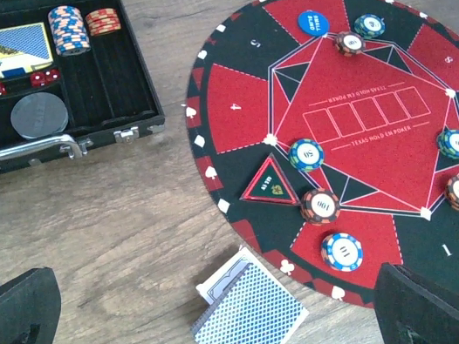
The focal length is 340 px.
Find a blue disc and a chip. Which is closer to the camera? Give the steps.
Blue disc: pixel (312, 22), depth ~ 51.5 cm
Chip: pixel (342, 250), depth ~ 36.5 cm
Comparison: 36.5 < 51.5
Closer: chip
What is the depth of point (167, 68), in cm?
45.5
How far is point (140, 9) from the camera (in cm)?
49.2
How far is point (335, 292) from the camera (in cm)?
35.9
